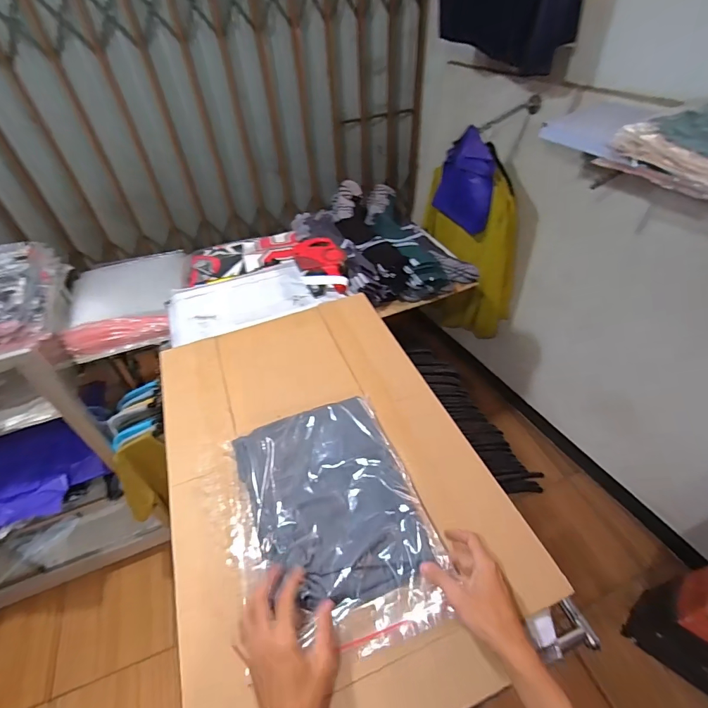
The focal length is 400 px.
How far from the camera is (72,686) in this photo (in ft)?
4.190

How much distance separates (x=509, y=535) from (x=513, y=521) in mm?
21

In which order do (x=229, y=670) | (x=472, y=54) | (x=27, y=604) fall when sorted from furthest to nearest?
(x=472, y=54)
(x=27, y=604)
(x=229, y=670)

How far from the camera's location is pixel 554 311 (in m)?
1.645

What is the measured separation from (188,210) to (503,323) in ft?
5.349

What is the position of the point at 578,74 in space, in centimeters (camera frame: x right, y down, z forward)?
(75.8, -94.6, 135.7)

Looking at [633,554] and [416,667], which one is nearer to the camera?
[416,667]

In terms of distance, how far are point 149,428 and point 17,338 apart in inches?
14.64

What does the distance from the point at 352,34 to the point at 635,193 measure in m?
1.343

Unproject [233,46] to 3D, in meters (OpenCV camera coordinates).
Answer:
(-0.505, -1.285, 1.679)

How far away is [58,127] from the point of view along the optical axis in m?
1.650

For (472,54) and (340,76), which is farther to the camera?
(340,76)

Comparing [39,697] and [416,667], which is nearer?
[416,667]

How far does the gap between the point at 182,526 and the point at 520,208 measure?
162.2 centimetres

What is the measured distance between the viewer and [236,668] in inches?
20.11

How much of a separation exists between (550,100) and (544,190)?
300 millimetres

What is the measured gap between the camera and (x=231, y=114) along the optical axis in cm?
185.7

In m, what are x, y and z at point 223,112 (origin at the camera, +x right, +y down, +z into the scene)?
(-0.599, -1.109, 1.841)

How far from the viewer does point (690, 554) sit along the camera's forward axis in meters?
1.384

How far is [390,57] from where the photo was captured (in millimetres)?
1974

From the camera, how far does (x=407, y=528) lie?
1.915 ft

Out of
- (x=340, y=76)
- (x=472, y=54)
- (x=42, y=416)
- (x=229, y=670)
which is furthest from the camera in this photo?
(x=340, y=76)

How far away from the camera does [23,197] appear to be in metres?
1.758
